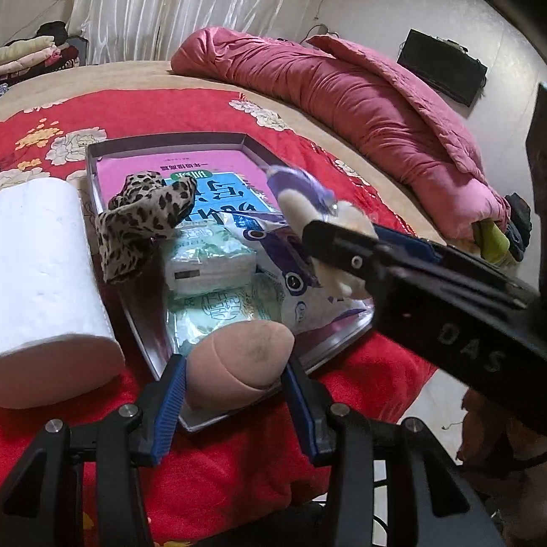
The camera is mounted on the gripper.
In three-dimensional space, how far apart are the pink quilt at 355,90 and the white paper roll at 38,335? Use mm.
803
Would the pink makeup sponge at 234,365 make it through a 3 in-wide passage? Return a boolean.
True
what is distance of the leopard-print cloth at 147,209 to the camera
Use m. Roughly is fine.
0.10
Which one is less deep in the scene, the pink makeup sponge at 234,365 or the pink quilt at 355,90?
pink makeup sponge
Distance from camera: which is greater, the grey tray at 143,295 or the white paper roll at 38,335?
grey tray
